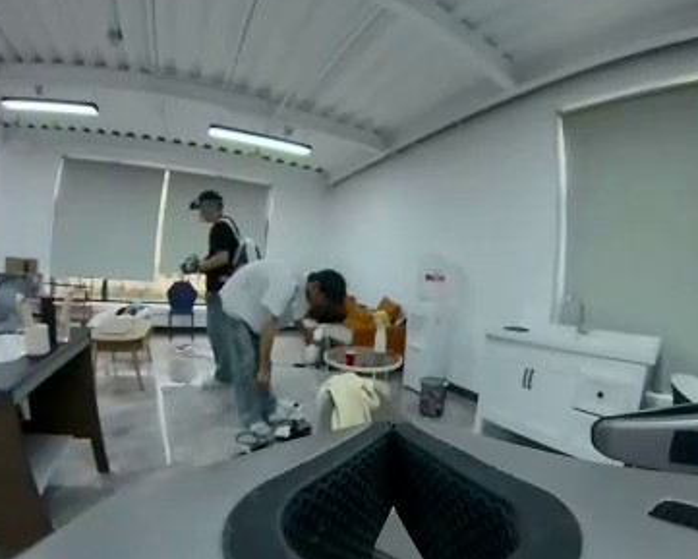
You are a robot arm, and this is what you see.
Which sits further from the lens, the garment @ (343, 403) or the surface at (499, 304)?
surface at (499, 304)

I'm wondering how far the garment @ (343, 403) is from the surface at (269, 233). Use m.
4.30

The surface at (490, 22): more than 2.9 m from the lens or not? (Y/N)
N

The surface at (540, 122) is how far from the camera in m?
1.90

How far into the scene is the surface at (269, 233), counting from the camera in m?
4.64

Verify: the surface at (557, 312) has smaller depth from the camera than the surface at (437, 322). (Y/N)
Y

